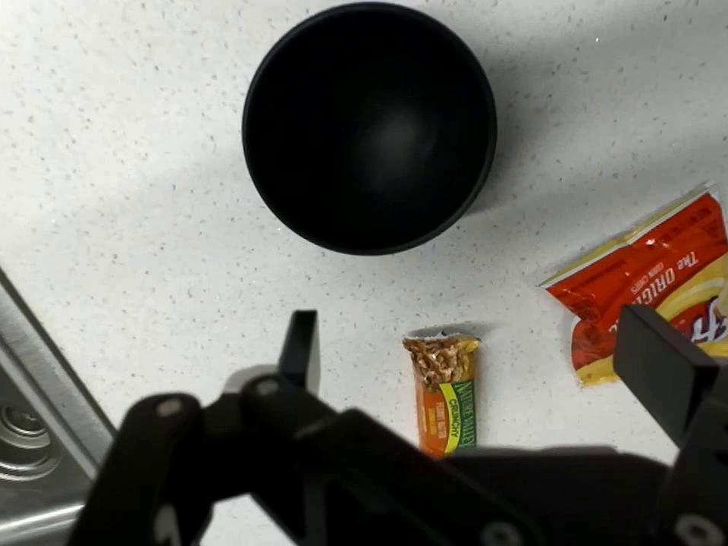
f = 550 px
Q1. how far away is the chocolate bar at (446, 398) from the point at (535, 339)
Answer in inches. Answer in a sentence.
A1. The distance of the point at (535, 339) from the chocolate bar at (446, 398) is about 3.0 in.

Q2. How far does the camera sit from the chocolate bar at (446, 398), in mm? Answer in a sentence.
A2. Seen from the camera, the chocolate bar at (446, 398) lies at a depth of 384 mm.

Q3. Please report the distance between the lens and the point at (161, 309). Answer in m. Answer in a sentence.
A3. The point at (161, 309) appears at a camera distance of 0.377 m.

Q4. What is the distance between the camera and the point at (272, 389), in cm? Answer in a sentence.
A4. The point at (272, 389) has a depth from the camera of 11.2 cm.

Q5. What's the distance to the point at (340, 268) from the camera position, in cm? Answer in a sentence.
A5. The point at (340, 268) has a depth from the camera of 36.5 cm.

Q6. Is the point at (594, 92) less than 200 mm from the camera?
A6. no

